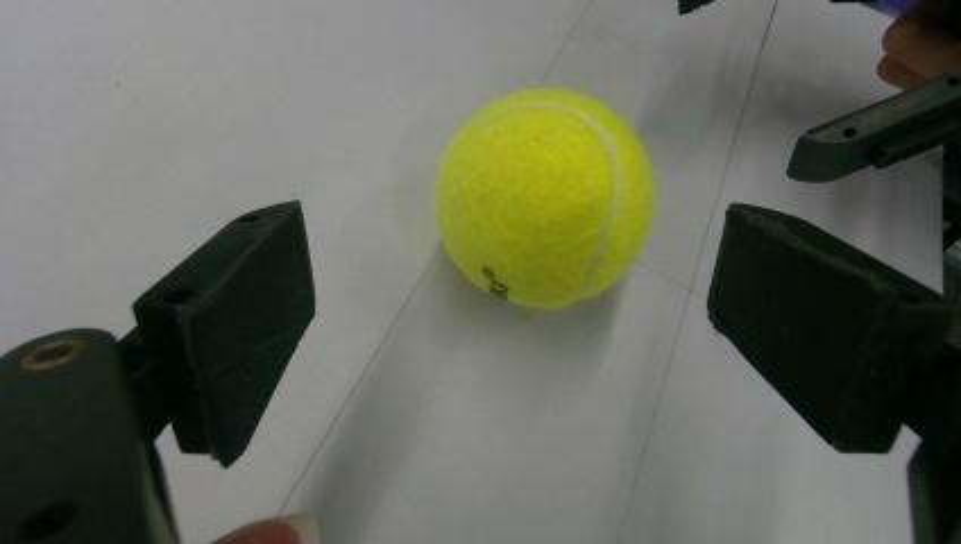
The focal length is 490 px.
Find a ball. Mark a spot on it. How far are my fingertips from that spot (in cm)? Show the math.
Where the fingertips would meet: pixel (502, 250), depth ≈ 10.8 cm
Ball: pixel (545, 198), depth ≈ 12.4 cm
Ahead = object depth - fingertip depth = 12.4 - 10.8 = 1.6 cm
Right of the fingertips ≈ 1.2 cm
Down from the fingertips ≈ -1.4 cm
Straight-line distance = √(ahead² + right² + down²) = √(1.6² + 1.2² + (-1.4)²) = 2.4 cm
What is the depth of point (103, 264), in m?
0.15
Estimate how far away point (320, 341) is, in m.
0.16
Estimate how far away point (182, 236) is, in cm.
16.0
